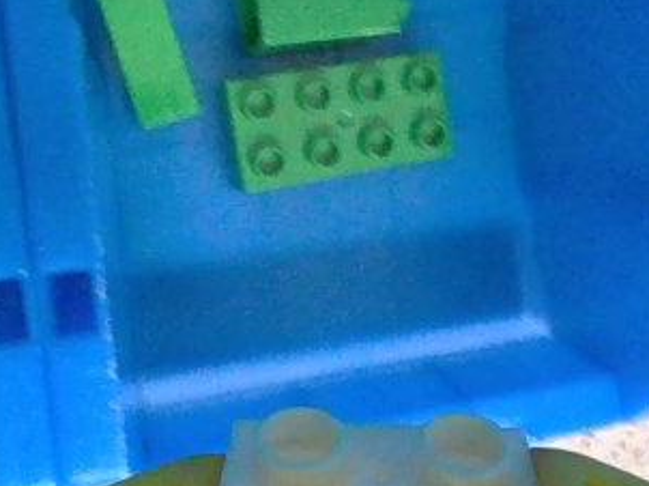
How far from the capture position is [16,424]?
0.138m

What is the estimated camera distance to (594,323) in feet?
0.792

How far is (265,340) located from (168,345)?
0.029 m

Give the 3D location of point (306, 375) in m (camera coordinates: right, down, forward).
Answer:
(-0.005, 0.040, 0.260)

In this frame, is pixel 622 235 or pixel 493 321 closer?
pixel 622 235

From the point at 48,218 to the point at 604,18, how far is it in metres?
0.155

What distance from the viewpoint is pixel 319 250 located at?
0.259 m

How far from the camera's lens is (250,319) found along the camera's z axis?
256 mm

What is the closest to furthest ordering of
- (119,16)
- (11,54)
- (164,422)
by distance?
1. (11,54)
2. (119,16)
3. (164,422)

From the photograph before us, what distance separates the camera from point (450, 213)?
0.268 metres

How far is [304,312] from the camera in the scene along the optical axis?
0.854 ft

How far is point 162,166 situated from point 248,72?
37 mm

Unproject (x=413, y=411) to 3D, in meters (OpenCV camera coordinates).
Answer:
(0.024, 0.044, 0.222)

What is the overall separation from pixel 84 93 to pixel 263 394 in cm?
13.4

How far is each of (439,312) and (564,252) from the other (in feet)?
0.146

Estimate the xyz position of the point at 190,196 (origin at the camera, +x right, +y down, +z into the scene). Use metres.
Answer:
(-0.039, -0.014, 0.248)

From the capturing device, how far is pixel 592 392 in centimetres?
23.0

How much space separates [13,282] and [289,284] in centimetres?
12.9

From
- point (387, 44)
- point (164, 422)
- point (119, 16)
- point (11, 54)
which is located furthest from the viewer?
point (387, 44)

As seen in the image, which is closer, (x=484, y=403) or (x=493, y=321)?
(x=484, y=403)

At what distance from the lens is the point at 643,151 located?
0.686ft

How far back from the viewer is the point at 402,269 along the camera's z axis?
266 millimetres

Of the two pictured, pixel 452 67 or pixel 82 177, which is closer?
pixel 82 177
